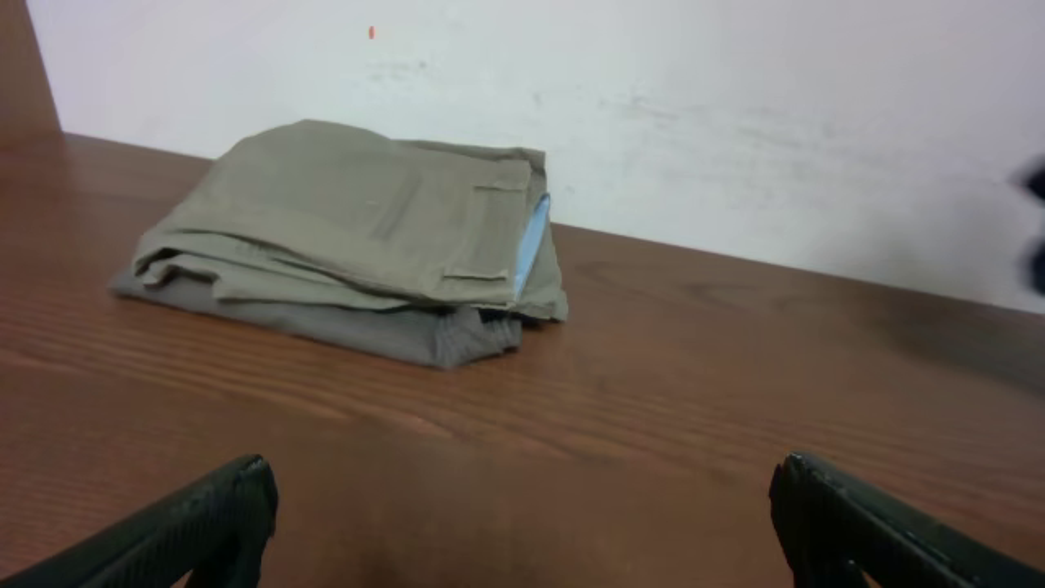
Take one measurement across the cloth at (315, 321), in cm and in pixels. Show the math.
Physical size ~ 25.6 cm
Edges: (160, 304), (516, 344)
Apparent size = sqrt((516 - 160)**2 + (344 - 304)**2) = 358 px
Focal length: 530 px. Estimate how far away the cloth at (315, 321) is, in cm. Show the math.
Depth = focal length * physical size / apparent size = 530 * 25.6 / 358 = 37.9 cm
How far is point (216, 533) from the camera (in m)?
0.08
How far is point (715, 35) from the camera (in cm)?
51.1
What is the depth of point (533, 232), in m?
0.47
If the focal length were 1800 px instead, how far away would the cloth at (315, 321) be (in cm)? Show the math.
Depth = focal length * physical size / apparent size = 1800 * 25.6 / 358 = 128.7 cm
